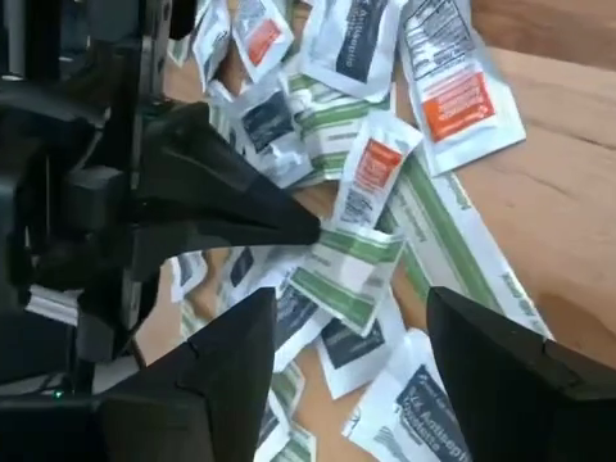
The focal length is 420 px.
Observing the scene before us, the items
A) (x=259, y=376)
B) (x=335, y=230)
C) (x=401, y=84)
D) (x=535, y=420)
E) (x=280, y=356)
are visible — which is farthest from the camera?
(x=280, y=356)

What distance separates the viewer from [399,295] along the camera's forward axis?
15.2 cm

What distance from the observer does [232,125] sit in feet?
0.77

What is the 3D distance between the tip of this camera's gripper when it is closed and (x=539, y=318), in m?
0.05

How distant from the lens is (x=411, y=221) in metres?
0.15

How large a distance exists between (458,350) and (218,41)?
0.23 meters

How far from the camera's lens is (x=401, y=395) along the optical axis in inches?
5.89

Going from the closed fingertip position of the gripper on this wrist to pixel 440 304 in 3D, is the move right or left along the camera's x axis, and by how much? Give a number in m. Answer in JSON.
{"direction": "right", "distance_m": 0.017}

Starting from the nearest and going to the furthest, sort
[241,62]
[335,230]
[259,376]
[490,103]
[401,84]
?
[259,376] → [490,103] → [401,84] → [335,230] → [241,62]

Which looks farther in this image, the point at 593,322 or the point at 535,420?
the point at 593,322

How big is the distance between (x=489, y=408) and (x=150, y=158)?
0.437 ft

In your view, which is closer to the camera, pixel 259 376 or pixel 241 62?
pixel 259 376

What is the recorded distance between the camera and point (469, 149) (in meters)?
0.13

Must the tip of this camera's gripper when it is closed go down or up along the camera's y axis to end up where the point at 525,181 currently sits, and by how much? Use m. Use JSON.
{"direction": "up", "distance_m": 0.032}

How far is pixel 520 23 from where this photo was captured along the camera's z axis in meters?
0.12

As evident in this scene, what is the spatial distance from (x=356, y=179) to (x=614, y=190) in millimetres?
87

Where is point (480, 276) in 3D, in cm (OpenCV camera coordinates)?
(5.3, 1.4, 12.7)

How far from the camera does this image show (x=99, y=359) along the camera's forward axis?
7.60 inches

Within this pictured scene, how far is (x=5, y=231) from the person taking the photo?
117 millimetres

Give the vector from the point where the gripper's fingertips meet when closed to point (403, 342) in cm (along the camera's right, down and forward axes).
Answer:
(2.2, 2.2, 4.0)

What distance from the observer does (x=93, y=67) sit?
0.15m

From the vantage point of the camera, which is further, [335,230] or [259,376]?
[335,230]

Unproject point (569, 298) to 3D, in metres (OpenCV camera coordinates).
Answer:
(0.070, 0.018, 0.109)

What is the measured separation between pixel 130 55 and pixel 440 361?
0.458ft

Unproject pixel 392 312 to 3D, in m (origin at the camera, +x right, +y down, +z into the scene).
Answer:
(0.031, 0.030, 0.153)

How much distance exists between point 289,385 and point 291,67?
0.15 metres
